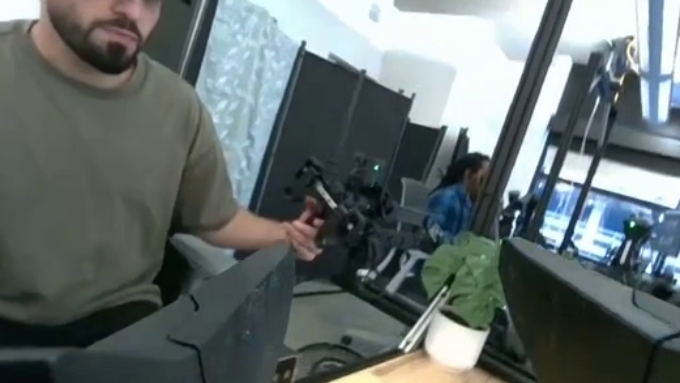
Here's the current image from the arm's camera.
How far does the camera sit from point (69, 5) (feet)? Roughly is fine. Digits only. 2
between point (212, 89) and point (278, 97) which is further from camera point (278, 97)
Need to know how much deeper point (632, 107) is than point (654, 326). (Unit: feet) Roughly is fine. Digits only. 13
camera to point (458, 77) longer than camera to point (324, 309)? Reply YES or NO. YES.
Can you estimate how far point (69, 5) is from point (458, 77) (feet)? Roughly is fine. Digits only. 15
Taking depth into account, what's the distance between point (278, 97) and point (212, 89) (feet)? Roughly is fine. Digits only. 2
